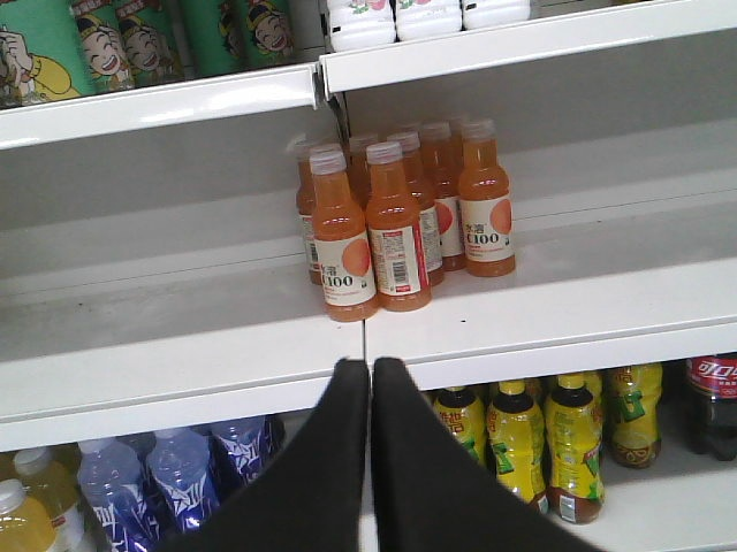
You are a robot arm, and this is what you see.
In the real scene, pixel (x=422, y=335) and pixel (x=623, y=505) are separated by 368 millimetres, point to point.
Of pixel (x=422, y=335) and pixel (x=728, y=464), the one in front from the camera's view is pixel (x=422, y=335).
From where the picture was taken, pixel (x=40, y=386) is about 638 millimetres away.
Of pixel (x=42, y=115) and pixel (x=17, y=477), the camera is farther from pixel (x=17, y=477).
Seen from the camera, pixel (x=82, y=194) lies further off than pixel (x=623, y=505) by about 135 millimetres.
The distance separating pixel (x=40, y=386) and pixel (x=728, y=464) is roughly 863 millimetres.
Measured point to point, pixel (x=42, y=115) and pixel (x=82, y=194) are 425 millimetres apart.
